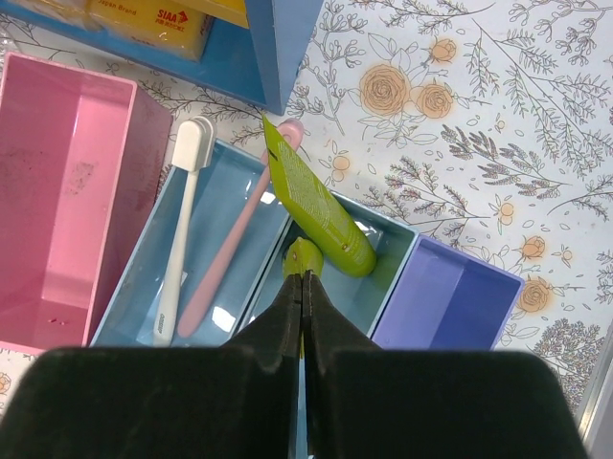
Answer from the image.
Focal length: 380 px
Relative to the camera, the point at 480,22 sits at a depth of 0.29 meters.
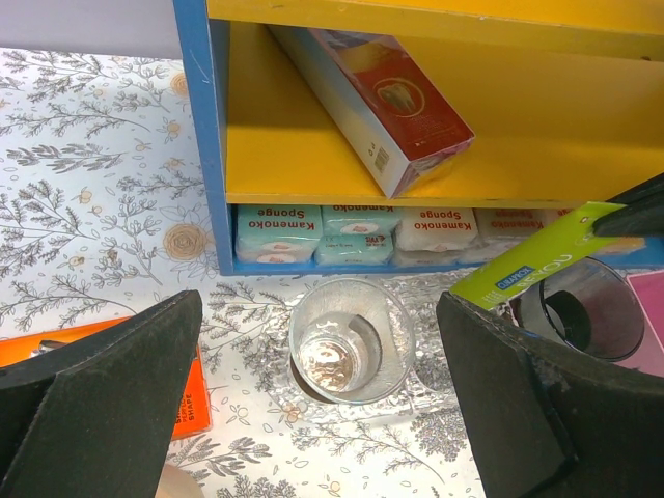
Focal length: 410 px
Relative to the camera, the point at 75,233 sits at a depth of 0.37 meters.
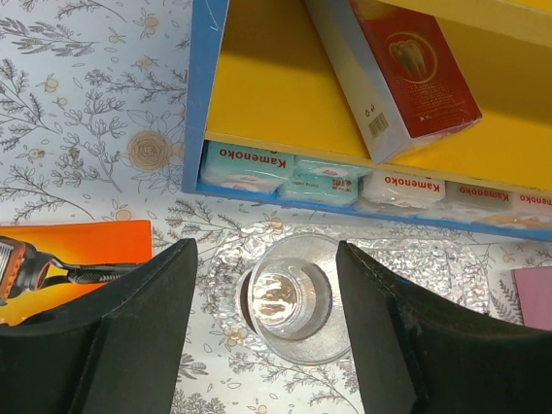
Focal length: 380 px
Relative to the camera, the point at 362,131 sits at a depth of 0.24 meters.
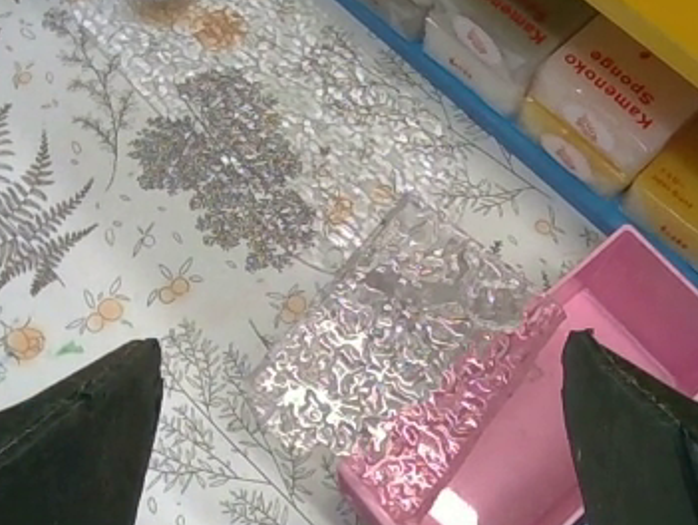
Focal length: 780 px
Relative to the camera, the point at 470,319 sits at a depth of 0.30 meters.
